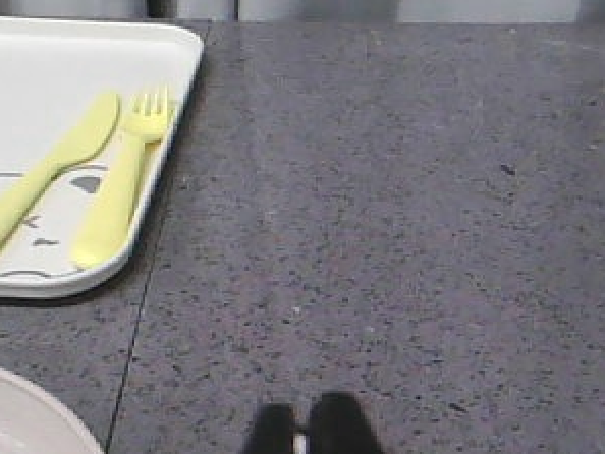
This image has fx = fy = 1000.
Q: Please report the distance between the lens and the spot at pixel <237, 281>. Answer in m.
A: Roughly 0.428 m
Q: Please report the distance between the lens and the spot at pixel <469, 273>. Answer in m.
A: Roughly 0.436 m
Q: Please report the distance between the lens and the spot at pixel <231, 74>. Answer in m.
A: Roughly 0.599 m
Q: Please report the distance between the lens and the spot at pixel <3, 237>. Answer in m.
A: Roughly 0.440 m
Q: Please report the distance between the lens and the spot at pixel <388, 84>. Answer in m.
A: Roughly 0.588 m
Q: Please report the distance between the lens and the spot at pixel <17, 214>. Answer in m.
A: Roughly 0.454 m
